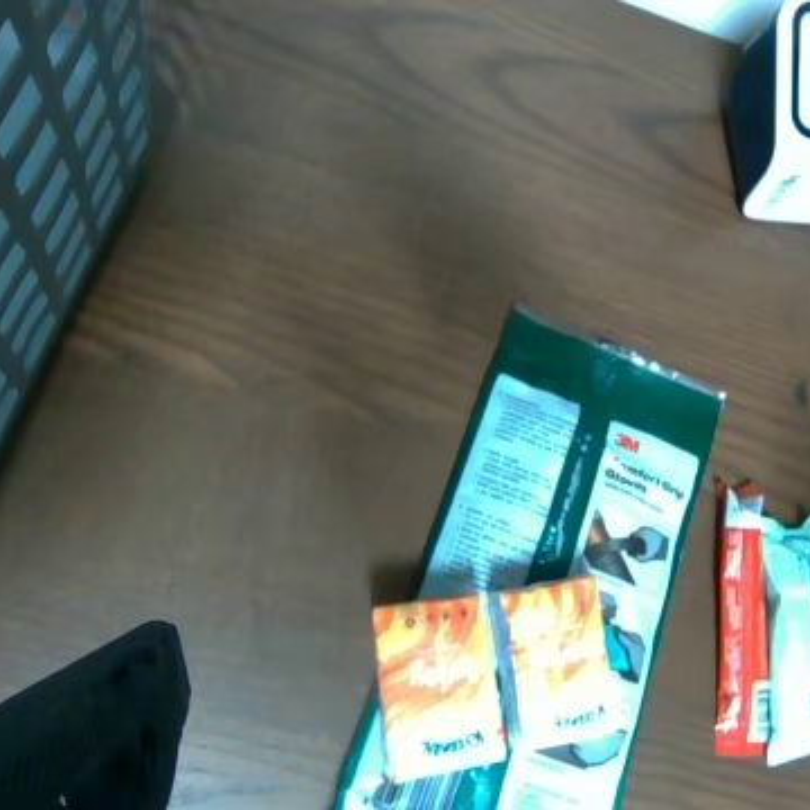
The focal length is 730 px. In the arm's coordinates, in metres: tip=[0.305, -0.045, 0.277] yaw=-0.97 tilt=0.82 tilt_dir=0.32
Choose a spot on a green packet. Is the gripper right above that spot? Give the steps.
Green packet: at (568, 502)
Spot straight below the gripper: (330, 651)
Error right in the image ≈ 0.121 m
Error up in the image ≈ 0.079 m
Image right, in the arm's axes = (cos(yaw), sin(yaw)) = (cos(-0.97), sin(-0.97)) = (0.565, -0.825)
Image up, in the arm's axes = (-sin(yaw), cos(yaw)) = (0.825, 0.565)
Move = error right × image right + error up × image up = 0.121 × (0.565, -0.825) + 0.079 × (0.825, 0.565) = (0.134, -0.055) m
Target = tip + move = (0.305, -0.045) + (0.134, -0.055) = (0.439, -0.100) m
Distance to move = √(0.134² + (-0.055)²) = 0.145 m
Lined up (within 0.02 m)? 0.145 ≥ 0.02, so no
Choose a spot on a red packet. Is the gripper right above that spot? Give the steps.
Red packet: at (743, 712)
Spot straight below the gripper: (330, 651)
Error right in the image ≈ 0.221 m
Error up in the image ≈ -0.029 m
Image right, in the arm's axes = (cos(yaw), sin(yaw)) = (cos(-0.97), sin(-0.97)) = (0.565, -0.825)
Image up, in the arm's axes = (-sin(yaw), cos(yaw)) = (0.825, 0.565)
Move = error right × image right + error up × image up = 0.221 × (0.565, -0.825) + (-0.029) × (0.825, 0.565) = (0.101, -0.199) m
Target = tip + move = (0.305, -0.045) + (0.101, -0.199) = (0.406, -0.244) m
Distance to move = √(0.101² + (-0.199)²) = 0.223 m
Lined up (within 0.02 m)? 0.223 ≥ 0.02, so no
